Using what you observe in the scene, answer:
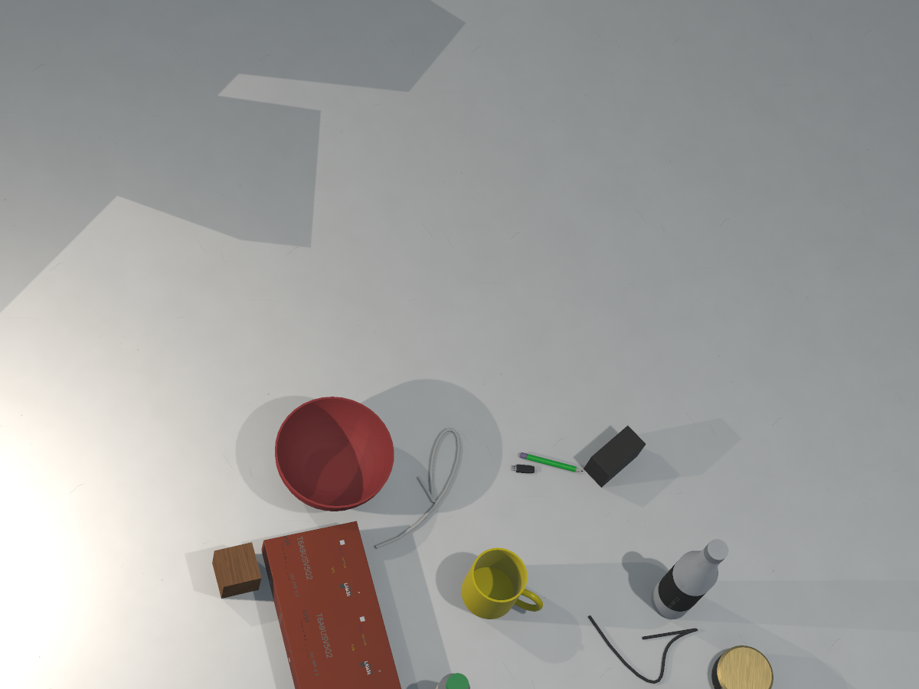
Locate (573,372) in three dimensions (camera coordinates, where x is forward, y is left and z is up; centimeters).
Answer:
(275.7, -17.9, -4.4)

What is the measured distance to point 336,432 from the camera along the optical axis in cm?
262.5

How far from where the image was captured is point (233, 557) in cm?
247.4

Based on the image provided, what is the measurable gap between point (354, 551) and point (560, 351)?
486 mm

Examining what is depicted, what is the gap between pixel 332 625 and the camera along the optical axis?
2468mm

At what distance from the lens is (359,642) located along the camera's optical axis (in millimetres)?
2464

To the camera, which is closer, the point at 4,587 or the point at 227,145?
the point at 4,587

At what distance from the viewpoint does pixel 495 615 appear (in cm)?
254.2

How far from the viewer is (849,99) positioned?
3.084 meters

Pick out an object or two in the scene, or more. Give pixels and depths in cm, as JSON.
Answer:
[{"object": "mug", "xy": [497, 585], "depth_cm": 258.0}]

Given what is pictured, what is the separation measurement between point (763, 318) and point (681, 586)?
55.9 cm

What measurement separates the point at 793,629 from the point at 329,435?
74.9 centimetres

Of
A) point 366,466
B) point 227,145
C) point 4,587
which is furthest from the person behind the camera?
point 227,145

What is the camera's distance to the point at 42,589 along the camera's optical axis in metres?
2.462

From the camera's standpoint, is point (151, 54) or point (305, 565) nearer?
point (305, 565)

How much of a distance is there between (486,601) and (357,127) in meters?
0.839

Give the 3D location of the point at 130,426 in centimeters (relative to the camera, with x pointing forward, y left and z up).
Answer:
(258.9, 48.2, -11.9)

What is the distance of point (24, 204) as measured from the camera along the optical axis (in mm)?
2713
